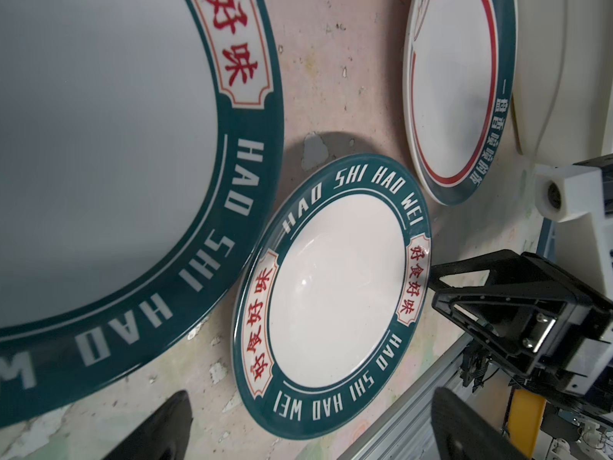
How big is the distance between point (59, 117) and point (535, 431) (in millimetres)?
1028

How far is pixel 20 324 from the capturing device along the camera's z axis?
0.288 feet

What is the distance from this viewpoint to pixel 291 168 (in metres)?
0.142

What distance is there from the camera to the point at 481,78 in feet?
0.794

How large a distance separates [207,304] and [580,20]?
1.088 feet

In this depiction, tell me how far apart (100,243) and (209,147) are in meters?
0.054

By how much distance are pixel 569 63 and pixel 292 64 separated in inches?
10.54

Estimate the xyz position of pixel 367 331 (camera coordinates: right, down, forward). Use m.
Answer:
(0.051, 0.081, 0.212)

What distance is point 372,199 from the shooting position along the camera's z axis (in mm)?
174

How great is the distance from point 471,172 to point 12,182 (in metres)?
0.307

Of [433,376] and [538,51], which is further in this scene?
[433,376]

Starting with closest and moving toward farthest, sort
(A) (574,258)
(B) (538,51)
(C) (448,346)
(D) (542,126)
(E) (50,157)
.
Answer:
(E) (50,157)
(A) (574,258)
(B) (538,51)
(D) (542,126)
(C) (448,346)

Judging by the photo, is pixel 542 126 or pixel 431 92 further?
pixel 542 126

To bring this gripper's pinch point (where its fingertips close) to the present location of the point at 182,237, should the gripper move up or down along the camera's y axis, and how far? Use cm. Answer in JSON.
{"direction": "up", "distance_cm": 5.3}

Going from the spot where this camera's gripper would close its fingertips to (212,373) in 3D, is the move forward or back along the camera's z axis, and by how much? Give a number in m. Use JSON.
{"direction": "forward", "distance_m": 0.042}

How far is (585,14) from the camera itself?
204 mm

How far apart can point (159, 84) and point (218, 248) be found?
0.062m

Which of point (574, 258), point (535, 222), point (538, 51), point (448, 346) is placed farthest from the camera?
point (535, 222)

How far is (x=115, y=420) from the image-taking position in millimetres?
110

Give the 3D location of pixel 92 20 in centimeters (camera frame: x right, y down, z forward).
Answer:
(-6.8, -6.2, 8.8)

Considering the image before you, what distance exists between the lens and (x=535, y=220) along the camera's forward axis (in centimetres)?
49.4

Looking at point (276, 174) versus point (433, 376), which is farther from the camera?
point (433, 376)

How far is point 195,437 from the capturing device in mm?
134

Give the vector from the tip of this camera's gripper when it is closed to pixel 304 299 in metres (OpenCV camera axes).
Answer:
(-0.003, -0.014, 0.072)

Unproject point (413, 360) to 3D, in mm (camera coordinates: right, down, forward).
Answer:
(121, 138, 281)

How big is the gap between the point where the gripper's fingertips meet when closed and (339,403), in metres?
0.127

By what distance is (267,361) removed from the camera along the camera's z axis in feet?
0.499
